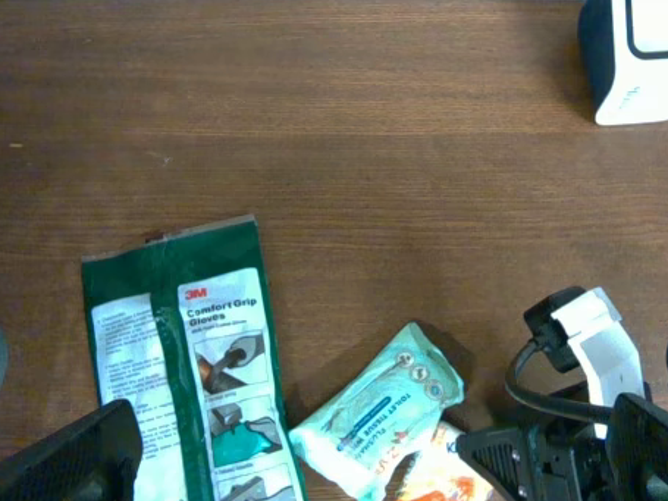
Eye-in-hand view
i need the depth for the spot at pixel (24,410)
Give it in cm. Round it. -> The spot at pixel (24,410) sits about 36 cm away.
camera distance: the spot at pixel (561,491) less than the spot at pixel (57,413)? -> Yep
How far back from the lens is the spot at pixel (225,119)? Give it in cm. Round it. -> About 42 cm from the camera.
